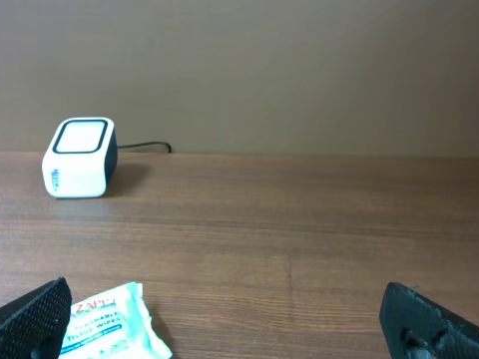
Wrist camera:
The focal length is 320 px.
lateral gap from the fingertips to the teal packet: left 8.9cm
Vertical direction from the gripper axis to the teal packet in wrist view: down
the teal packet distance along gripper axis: 10.2cm
